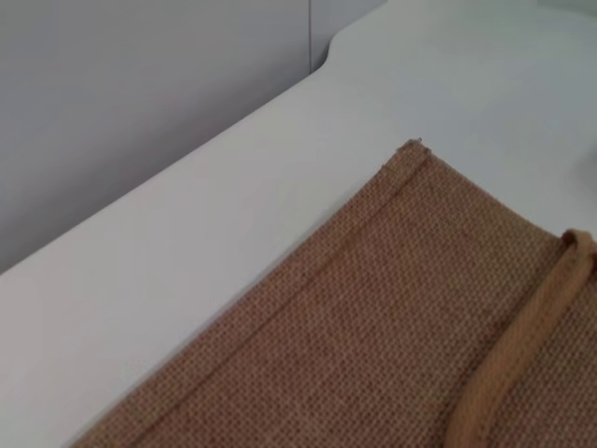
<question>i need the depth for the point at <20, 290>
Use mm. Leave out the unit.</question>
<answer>294</answer>
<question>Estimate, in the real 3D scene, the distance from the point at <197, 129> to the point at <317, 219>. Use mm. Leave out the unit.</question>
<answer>123</answer>
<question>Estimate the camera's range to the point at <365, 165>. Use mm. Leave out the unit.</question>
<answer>352</answer>
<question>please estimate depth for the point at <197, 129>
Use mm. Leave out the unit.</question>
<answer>389</answer>
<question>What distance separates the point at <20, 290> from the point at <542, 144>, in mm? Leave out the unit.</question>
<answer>314</answer>
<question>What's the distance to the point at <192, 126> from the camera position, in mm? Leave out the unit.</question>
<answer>384</answer>
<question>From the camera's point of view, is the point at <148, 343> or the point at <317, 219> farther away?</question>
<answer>point at <317, 219></answer>
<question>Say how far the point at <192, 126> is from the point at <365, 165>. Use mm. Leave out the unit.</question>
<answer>121</answer>
